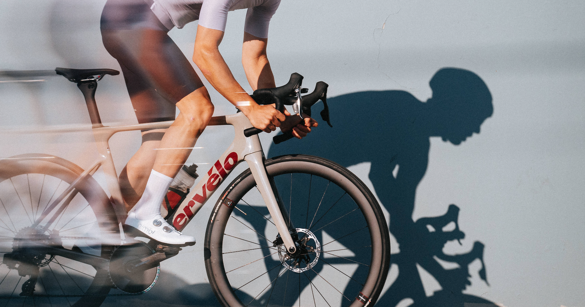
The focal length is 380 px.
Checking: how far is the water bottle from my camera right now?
1.42 metres
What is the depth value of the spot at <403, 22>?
1.64 metres
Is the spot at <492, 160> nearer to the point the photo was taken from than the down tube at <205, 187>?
no
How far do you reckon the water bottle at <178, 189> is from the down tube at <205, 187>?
0.11 metres
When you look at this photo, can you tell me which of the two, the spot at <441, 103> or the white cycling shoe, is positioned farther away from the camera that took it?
the spot at <441, 103>
